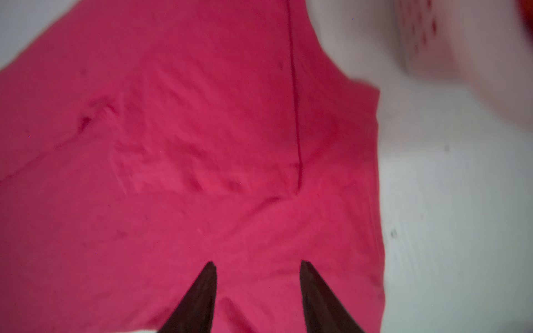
**Question:** Tell me whether the pink cloth at <189, 132> is left or right of the end effector.
**Answer:** Left.

**Question:** would 5 cm of forward travel leave the gripper short of the pink cloth at <189, 132>
True or false?
**Answer:** True.

**Question:** Which vertical adjustment, up or down in the camera picture, aims the jaws straight at the pink cloth at <189, 132>?
**Answer:** Up.

